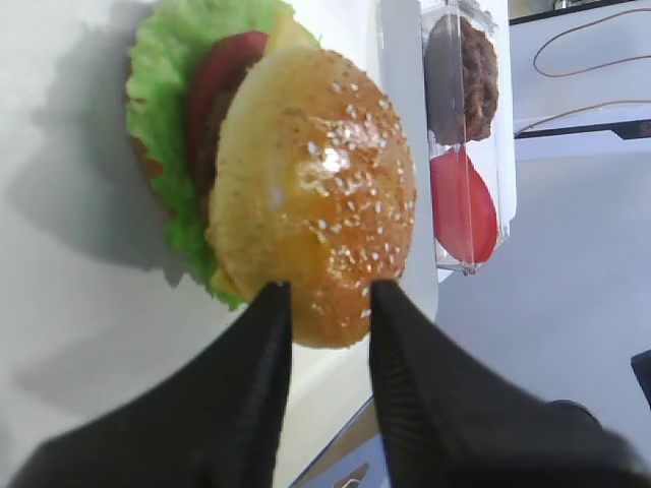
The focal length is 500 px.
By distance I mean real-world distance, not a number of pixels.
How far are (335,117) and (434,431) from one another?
0.09 m

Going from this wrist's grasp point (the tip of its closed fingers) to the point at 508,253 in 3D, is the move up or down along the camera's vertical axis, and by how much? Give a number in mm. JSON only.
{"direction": "down", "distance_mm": 83}

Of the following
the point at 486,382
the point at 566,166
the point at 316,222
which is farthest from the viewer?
the point at 566,166

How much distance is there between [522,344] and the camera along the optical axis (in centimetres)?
167.2

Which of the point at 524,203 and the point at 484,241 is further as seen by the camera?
the point at 524,203

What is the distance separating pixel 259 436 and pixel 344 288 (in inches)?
2.16

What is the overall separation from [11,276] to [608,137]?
3.922 feet

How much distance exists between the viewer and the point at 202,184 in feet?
0.47

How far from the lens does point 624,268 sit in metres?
1.49

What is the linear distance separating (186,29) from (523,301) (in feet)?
5.52

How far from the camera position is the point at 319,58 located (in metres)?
0.14

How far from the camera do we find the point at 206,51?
154 mm

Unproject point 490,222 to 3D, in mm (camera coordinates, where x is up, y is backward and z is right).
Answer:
(-1, -330, 108)

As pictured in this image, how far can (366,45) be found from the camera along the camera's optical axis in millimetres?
306

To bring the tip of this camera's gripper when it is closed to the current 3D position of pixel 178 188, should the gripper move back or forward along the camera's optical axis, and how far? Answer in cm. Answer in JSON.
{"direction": "forward", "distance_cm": 2.5}

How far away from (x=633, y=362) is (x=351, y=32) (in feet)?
1.26

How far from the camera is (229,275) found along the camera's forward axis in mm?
129

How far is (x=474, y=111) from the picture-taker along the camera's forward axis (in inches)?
12.78

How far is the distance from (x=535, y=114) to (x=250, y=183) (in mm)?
1392

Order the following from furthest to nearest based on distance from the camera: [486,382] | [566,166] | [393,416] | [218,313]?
[566,166]
[218,313]
[393,416]
[486,382]

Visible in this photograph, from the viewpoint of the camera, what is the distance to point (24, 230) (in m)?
0.13

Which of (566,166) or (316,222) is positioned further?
(566,166)

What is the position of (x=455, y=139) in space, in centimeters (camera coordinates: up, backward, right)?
(5.3, -32.7, 8.4)

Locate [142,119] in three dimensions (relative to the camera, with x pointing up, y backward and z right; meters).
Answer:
(0.027, -0.136, -0.050)

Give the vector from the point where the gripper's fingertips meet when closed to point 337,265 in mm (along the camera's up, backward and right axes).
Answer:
(16, -5, 2)

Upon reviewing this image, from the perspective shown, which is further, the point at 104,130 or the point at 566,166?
the point at 566,166

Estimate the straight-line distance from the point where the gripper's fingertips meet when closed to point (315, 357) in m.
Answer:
0.14
